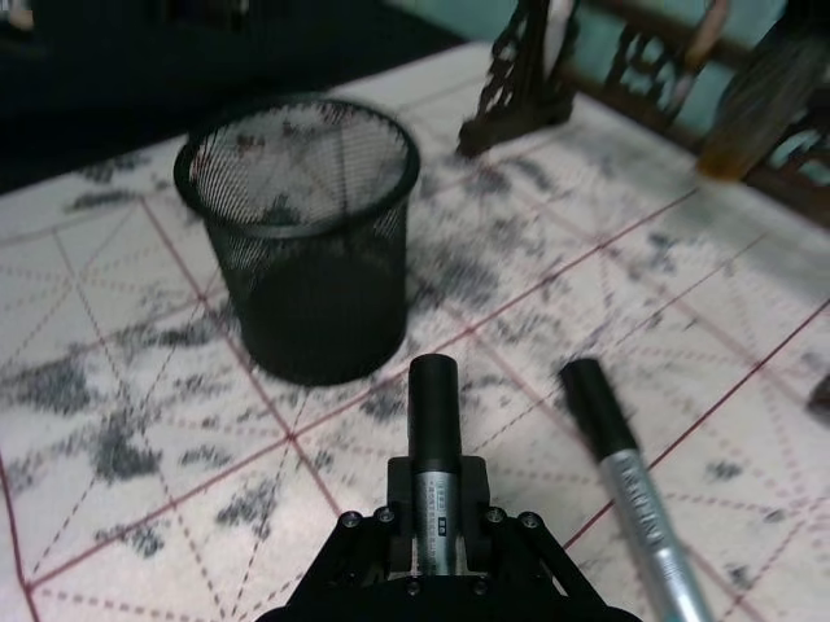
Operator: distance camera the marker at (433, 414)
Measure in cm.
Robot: Approx. 16.7 cm.
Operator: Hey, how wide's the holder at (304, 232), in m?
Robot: Approx. 0.076 m.
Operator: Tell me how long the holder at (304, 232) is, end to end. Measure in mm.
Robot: Approx. 126 mm.
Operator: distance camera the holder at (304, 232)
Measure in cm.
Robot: Approx. 16.2 cm.
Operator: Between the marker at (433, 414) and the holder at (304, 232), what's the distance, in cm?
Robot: Approx. 7.2 cm.
